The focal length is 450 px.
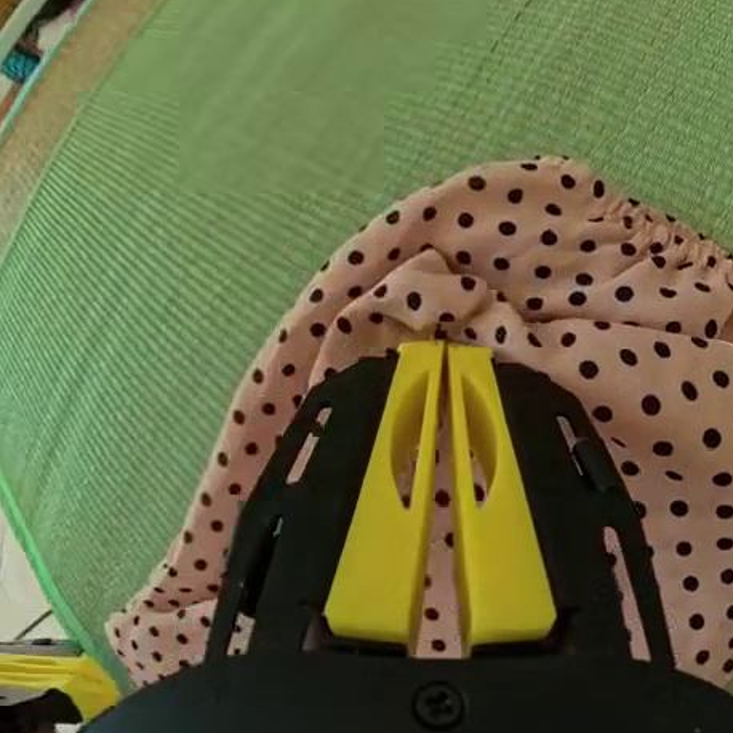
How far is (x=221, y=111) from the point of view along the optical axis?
0.771 feet

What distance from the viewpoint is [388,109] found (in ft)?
0.602

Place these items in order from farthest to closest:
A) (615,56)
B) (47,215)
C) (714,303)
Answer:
(47,215) → (615,56) → (714,303)

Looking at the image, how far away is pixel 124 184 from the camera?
10.49 inches

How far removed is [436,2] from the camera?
0.183 m

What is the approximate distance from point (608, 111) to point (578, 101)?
0.043 ft

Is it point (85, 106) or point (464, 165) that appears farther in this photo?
point (85, 106)

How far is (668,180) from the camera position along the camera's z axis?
12.9 centimetres

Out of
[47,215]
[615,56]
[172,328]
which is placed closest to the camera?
[615,56]

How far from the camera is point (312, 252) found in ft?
0.614

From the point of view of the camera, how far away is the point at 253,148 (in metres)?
0.216

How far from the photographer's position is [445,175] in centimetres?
16.6

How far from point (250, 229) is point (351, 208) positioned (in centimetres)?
5.4

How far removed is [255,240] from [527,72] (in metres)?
0.141

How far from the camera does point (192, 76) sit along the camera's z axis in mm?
258

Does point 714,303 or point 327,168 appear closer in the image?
point 714,303

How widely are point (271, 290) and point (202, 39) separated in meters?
0.228

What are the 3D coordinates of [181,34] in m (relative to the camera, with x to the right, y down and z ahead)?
(-0.154, -0.252, 0.282)

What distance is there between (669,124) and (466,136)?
3.19 inches

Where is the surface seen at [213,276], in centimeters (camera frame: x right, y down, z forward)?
(-7.5, -4.3, 21.2)

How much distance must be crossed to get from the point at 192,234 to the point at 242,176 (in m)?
0.039

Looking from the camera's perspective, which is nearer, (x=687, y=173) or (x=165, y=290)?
(x=687, y=173)

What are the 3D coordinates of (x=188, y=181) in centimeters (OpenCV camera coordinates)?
(-10.3, -10.2, 23.5)
